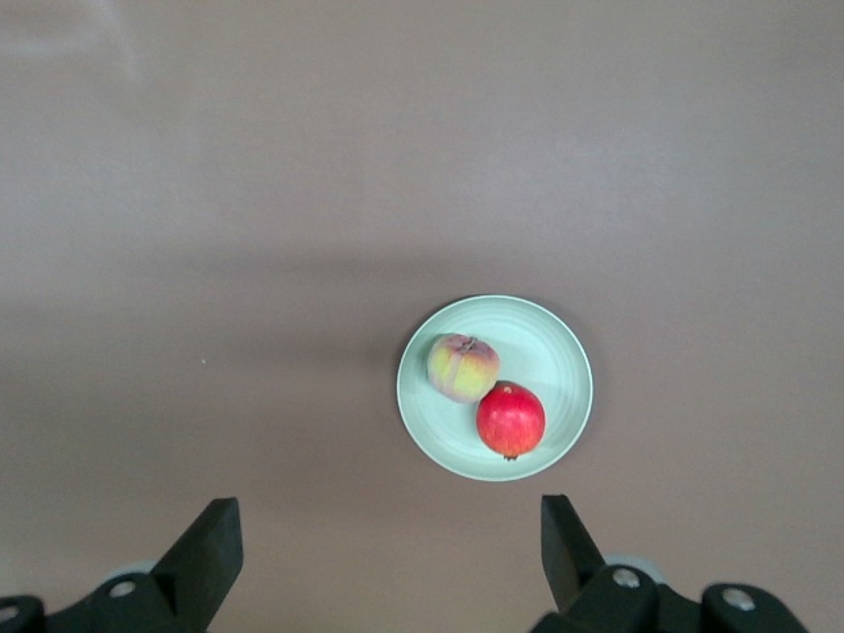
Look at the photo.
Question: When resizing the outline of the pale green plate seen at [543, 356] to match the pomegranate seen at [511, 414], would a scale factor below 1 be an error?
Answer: no

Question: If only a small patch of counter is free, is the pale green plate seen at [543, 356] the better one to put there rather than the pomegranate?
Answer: no

